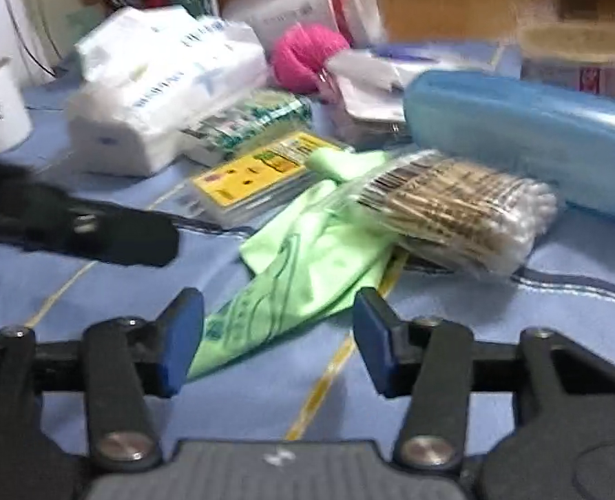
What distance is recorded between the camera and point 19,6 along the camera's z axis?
0.709m

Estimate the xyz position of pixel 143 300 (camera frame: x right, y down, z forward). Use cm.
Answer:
(-7.4, 2.4, 22.4)

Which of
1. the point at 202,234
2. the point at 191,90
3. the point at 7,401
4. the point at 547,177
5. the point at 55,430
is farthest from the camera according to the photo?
the point at 191,90

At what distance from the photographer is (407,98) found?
0.818 feet

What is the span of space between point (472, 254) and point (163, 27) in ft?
0.951

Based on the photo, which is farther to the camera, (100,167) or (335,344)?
(100,167)

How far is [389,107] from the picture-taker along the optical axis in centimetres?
29.8

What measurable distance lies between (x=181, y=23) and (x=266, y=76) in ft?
0.279

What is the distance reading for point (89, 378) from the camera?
7.4 centimetres

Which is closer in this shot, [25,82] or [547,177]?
[547,177]

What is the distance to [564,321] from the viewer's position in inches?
6.54

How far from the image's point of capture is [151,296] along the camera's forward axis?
22.5cm

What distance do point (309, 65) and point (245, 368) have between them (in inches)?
10.46

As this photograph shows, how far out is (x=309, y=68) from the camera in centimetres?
37.3

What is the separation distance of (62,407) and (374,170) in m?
0.155

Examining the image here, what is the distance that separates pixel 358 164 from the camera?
0.242m

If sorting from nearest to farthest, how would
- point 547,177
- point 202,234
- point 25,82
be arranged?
point 547,177 → point 202,234 → point 25,82

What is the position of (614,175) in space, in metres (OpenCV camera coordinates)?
(0.126, -0.025, 0.180)

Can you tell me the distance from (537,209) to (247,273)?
125 millimetres

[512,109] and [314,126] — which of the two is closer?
[512,109]

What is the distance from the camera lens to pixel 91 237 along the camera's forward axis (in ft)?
0.382

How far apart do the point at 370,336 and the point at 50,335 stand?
6.55 inches

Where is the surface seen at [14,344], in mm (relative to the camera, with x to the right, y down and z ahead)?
(-52, 19, 80)
